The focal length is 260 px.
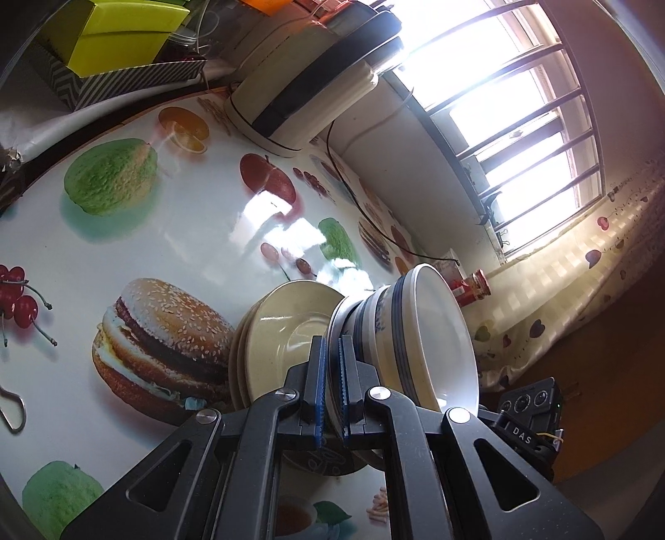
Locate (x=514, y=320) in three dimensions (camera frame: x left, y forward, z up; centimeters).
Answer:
(-54.5, 60.7, -12.4)

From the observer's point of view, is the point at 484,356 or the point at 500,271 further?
the point at 484,356

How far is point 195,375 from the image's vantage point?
0.130 meters

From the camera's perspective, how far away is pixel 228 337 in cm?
15.9

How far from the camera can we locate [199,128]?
21.9 centimetres

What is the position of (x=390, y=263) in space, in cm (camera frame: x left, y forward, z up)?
(-10.8, 45.3, 2.6)

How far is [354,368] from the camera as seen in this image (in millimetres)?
96

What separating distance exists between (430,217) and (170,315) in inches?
26.26

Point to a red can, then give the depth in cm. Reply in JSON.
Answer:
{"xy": [474, 286], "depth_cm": 51.0}

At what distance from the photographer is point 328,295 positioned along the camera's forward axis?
211mm

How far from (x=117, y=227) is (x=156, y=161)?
0.077 m

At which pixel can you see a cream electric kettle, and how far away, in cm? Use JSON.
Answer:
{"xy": [299, 83], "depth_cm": 19.1}

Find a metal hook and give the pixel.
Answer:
(13, 407)

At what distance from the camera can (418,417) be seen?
0.067 metres

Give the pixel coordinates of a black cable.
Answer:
[360, 209]

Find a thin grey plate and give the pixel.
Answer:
(336,320)

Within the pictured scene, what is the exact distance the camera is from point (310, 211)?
31.7cm

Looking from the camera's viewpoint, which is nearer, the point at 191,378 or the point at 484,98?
the point at 191,378

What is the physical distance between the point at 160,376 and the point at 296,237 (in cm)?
19.4

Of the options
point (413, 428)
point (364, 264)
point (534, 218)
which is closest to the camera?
point (413, 428)

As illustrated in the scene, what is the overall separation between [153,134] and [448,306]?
302mm

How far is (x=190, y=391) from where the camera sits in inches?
4.81
